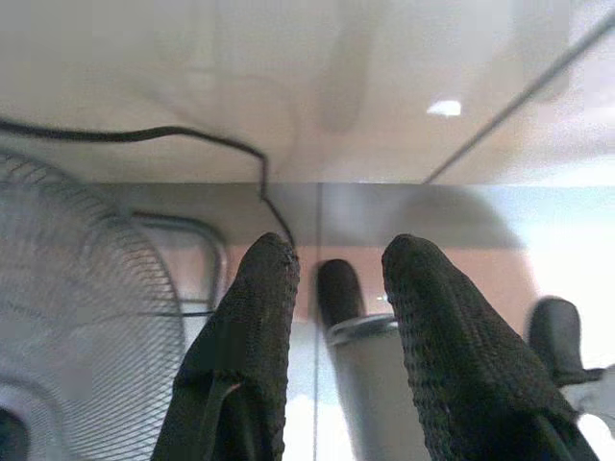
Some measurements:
**How far off is the spot at pixel (402, 326) from the spot at pixel (413, 286)? Use meters.**
0.013

**How far off is the spot at pixel (283, 371) from the spot at pixel (443, 280)? Use meters.**
0.035

**How far off is the spot at pixel (197, 243) from the spot at pixel (231, 332)? Use meters.**
0.583

**Which is nearest the camera out of the spot at pixel (197, 243) and the spot at pixel (402, 326)?**
spot at pixel (402, 326)

**What's the distance from my viewpoint to the spot at pixel (413, 286)? Use meters.**
0.079

**Compute the depth difference, the spot at pixel (525, 13) minus the spot at pixel (231, 332). Use meters.**
0.121

**I'd like the distance from the camera to the spot at pixel (443, 280). Use meters.**
0.075

